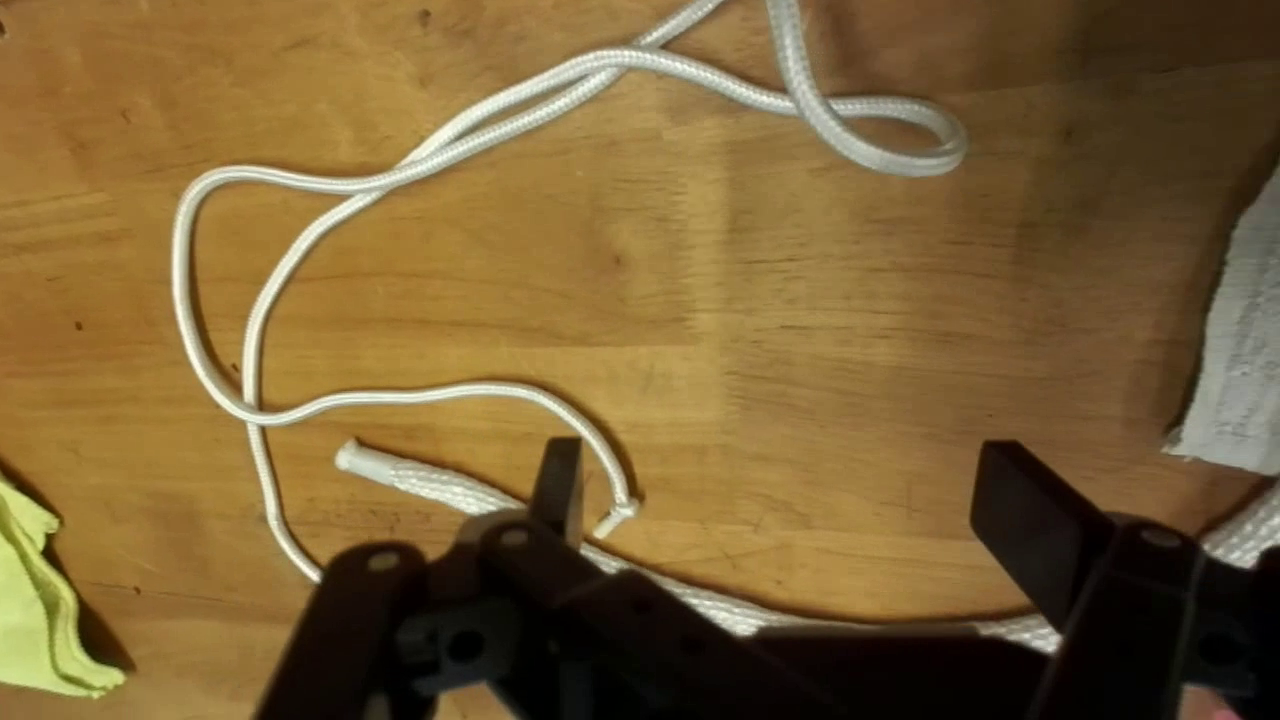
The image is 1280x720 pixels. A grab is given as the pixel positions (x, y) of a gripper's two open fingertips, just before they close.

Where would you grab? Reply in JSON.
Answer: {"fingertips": [[559, 448], [674, 520]]}

